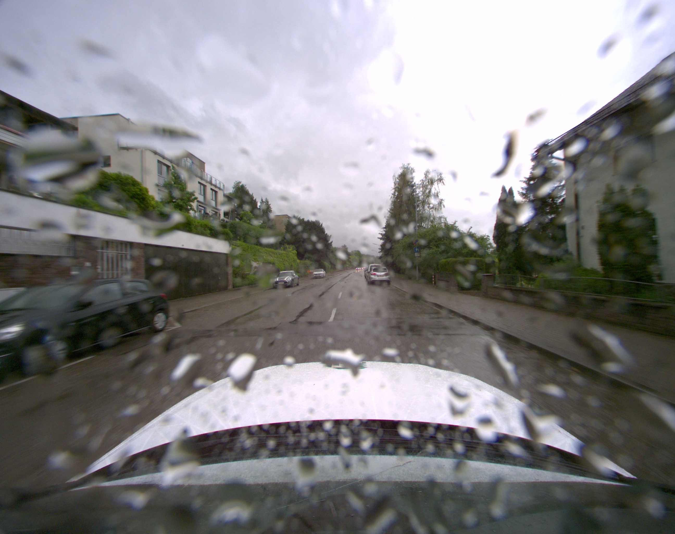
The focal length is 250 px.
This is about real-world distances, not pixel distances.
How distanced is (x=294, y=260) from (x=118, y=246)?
1358 inches

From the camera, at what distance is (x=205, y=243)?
52.8ft

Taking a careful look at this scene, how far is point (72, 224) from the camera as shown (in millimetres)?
8382

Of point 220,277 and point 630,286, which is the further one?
point 220,277

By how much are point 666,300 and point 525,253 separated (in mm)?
10612

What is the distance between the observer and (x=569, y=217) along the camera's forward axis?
1128cm

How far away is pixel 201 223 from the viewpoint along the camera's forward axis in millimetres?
18870

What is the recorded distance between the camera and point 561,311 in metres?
7.05

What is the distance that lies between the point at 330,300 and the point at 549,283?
8.01 metres

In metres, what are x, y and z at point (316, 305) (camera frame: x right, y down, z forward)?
(-1.02, 1.55, 10.00)

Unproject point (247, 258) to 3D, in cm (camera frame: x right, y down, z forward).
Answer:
(-983, -77, 2611)

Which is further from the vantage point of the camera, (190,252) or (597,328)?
(190,252)

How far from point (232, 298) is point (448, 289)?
1261 centimetres

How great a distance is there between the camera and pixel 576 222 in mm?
10993

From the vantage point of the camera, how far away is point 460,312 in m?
7.82

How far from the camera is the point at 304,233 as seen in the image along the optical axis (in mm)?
63183

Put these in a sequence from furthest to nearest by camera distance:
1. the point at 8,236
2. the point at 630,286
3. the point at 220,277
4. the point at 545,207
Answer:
the point at 220,277, the point at 545,207, the point at 8,236, the point at 630,286

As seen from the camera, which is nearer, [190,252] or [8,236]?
[8,236]

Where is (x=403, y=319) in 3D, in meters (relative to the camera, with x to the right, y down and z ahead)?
(1.72, 1.50, 7.11)

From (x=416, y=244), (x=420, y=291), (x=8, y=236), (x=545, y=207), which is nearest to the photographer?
(x=8, y=236)

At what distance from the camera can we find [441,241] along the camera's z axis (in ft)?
67.3

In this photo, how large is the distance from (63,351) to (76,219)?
6743mm

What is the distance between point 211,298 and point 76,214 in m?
7.00
